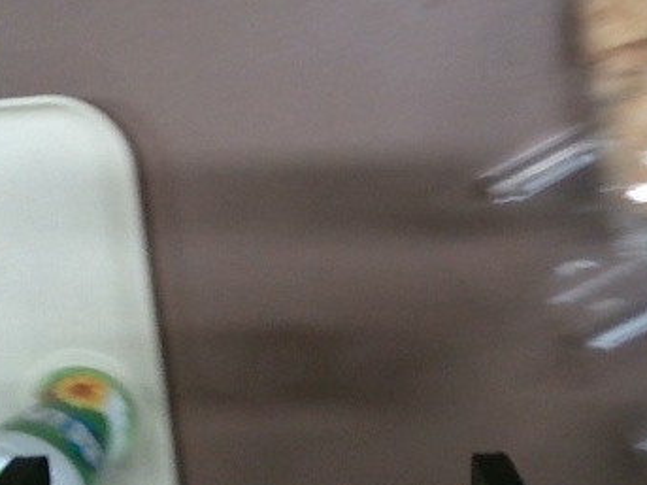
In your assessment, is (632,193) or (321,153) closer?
(632,193)

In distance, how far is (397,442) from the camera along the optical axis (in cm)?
34.0

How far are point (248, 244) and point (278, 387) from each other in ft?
0.23

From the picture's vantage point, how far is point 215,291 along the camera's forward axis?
1.079ft

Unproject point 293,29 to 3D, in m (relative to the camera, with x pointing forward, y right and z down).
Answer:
(0.298, -0.013, -0.088)

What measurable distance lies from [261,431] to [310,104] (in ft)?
0.50

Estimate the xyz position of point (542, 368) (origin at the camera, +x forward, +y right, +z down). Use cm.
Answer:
(32.6, 9.7, 5.6)

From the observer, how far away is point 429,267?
1.045ft

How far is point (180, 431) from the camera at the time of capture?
34.8 centimetres

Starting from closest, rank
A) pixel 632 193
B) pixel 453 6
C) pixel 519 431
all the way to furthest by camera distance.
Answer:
pixel 632 193, pixel 453 6, pixel 519 431

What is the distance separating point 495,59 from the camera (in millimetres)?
295

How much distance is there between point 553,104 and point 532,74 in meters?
0.01

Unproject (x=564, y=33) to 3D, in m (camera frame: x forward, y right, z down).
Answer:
(0.290, 0.097, -0.084)

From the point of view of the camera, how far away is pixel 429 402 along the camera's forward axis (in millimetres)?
334

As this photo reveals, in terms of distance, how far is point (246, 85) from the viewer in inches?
12.02

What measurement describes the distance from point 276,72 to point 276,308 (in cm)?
10.4

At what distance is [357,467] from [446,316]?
0.278 feet

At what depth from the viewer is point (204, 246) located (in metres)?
0.32

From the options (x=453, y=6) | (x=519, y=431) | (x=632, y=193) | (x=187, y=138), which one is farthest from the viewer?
(x=519, y=431)

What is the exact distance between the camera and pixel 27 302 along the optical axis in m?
0.33

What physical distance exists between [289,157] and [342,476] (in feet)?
0.50

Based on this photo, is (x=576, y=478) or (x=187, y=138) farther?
(x=576, y=478)
